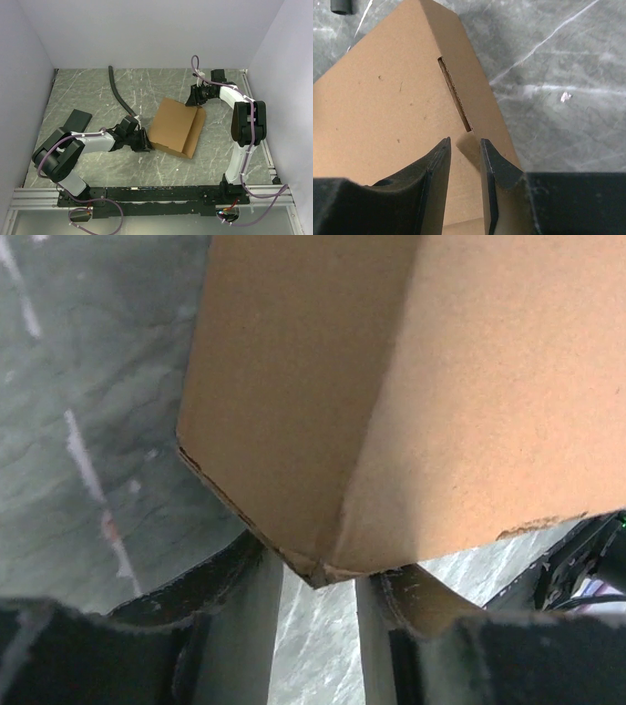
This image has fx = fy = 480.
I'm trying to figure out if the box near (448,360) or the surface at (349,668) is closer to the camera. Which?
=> It's the box near (448,360).
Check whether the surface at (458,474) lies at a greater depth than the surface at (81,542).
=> No
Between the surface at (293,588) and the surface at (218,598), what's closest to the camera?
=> That's the surface at (218,598).
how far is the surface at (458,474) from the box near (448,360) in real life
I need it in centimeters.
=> The distance is about 2.6cm.
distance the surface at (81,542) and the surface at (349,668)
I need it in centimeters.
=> Looks like 16.1cm.
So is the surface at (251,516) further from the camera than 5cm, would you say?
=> Yes
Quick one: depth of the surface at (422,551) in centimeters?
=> It's roughly 10.1cm from the lens.
